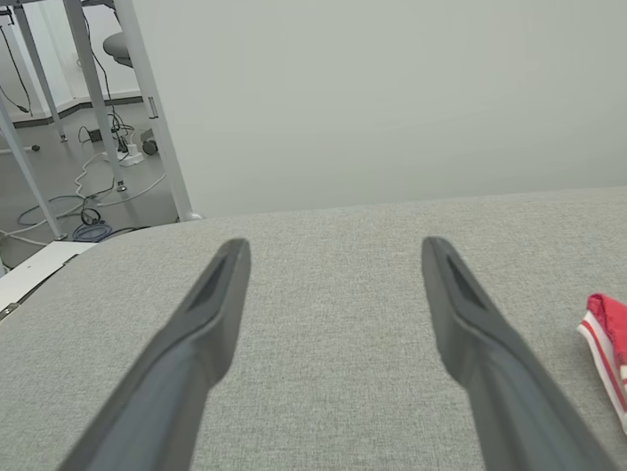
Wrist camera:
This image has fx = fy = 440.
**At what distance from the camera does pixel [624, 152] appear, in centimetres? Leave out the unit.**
63.3

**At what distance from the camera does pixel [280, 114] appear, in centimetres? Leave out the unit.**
67.6

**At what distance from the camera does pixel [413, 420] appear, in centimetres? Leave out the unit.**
24.0

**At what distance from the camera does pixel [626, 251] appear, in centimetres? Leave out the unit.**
33.5

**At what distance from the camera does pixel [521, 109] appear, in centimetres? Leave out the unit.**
62.2

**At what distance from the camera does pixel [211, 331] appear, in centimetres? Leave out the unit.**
7.8

